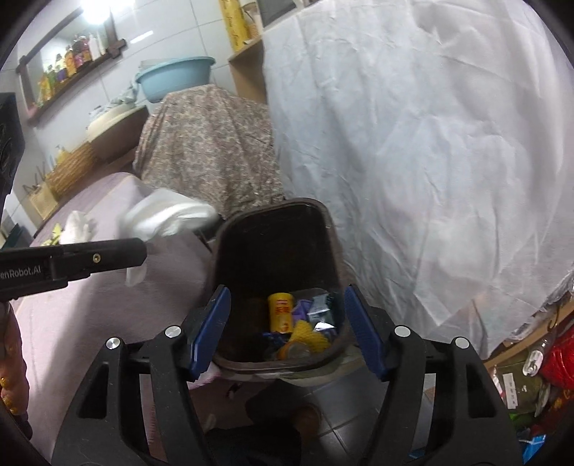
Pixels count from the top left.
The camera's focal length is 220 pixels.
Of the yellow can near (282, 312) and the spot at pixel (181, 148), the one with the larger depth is the spot at pixel (181, 148).
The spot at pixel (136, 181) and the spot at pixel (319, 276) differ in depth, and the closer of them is the spot at pixel (136, 181).
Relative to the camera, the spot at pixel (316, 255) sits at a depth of 48.8 cm.
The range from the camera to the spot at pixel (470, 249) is 15.5 cm.
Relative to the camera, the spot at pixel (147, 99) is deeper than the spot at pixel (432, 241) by 46.6 cm.
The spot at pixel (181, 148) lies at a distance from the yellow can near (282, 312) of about 65.1 cm.
